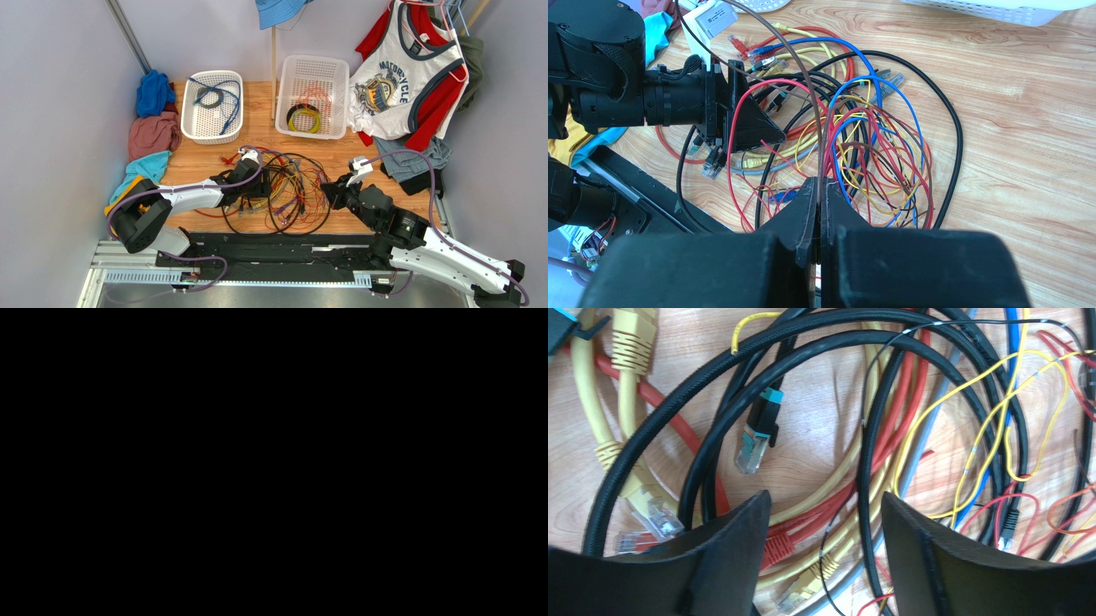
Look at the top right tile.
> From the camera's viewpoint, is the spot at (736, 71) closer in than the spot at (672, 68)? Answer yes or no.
yes
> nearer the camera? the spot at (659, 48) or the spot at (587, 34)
spot at (587, 34)
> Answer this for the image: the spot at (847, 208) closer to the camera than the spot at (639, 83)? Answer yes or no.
yes
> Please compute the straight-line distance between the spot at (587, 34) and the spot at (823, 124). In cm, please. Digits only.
25.4
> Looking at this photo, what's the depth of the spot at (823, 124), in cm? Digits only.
37.7
